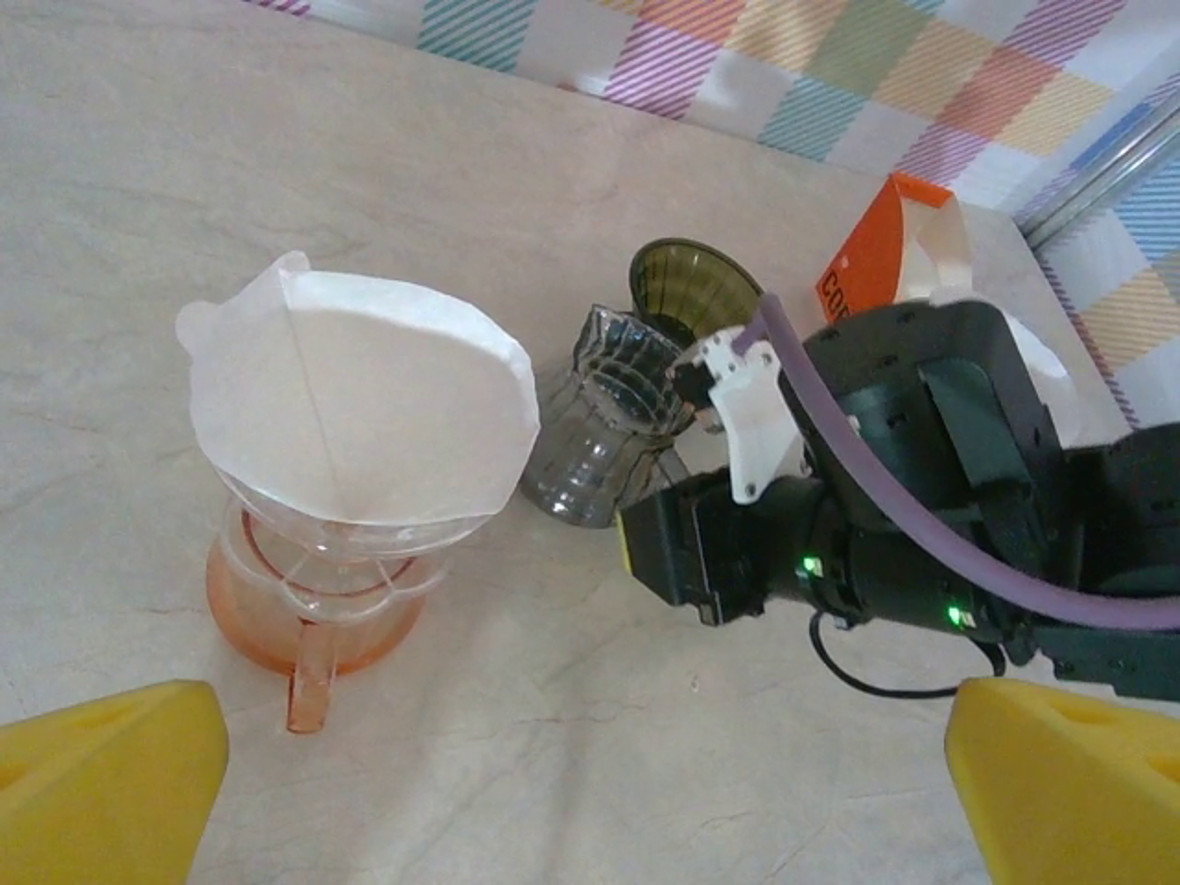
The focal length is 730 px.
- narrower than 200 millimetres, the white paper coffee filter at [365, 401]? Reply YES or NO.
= YES
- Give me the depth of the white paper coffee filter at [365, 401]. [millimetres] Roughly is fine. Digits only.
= 244
